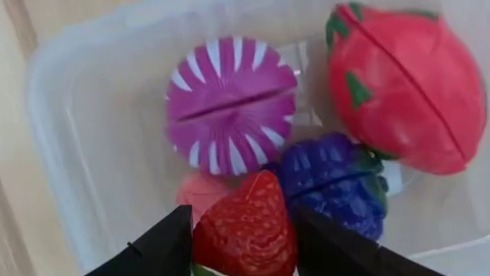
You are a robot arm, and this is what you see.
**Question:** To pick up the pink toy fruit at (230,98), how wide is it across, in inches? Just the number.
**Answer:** 1.9

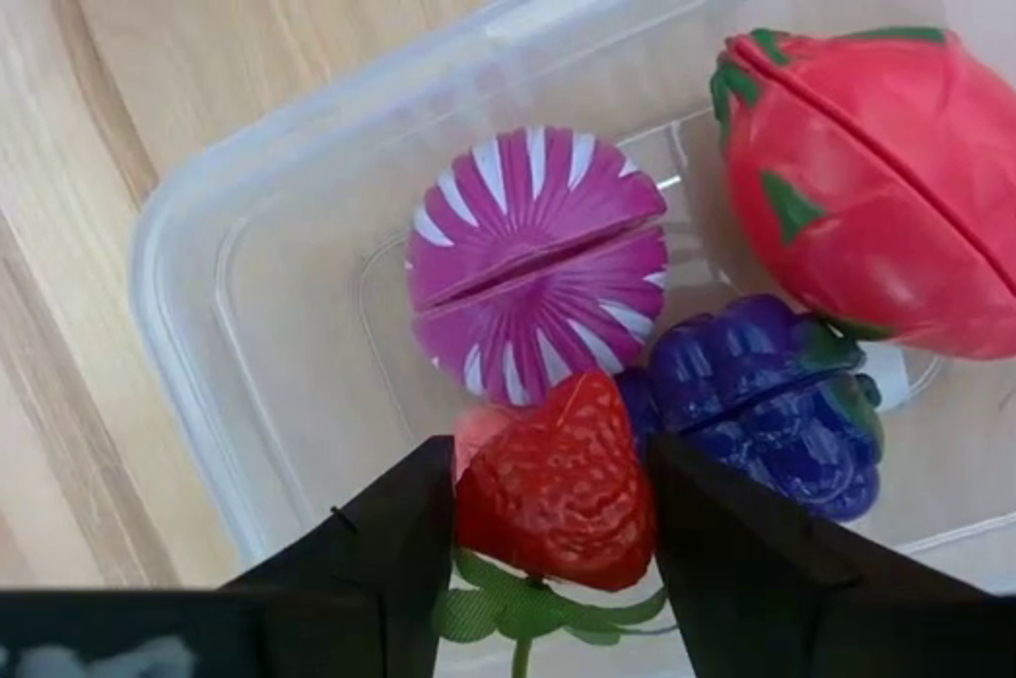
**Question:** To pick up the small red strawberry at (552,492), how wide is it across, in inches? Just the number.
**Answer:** 1.1

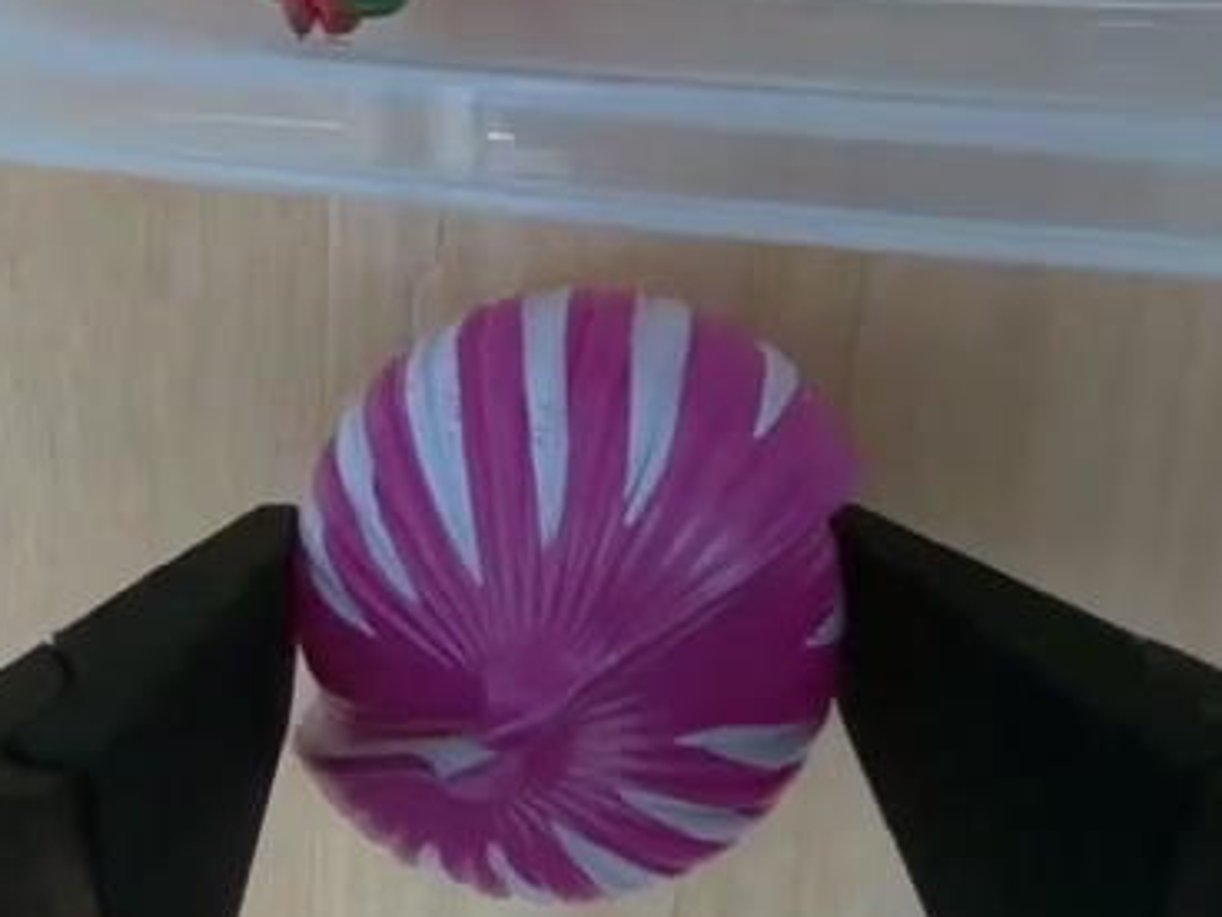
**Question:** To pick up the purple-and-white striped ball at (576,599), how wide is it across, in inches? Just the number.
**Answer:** 1.9

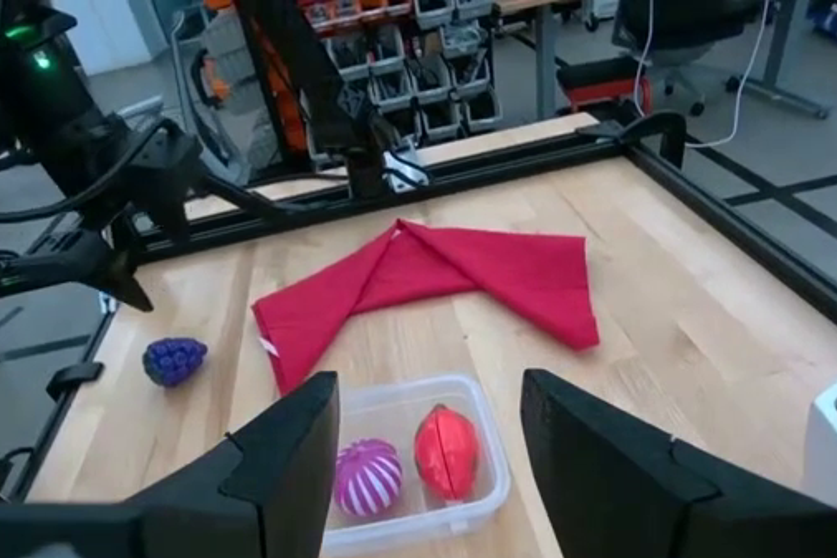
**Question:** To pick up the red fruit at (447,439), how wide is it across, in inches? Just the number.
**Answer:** 1.7

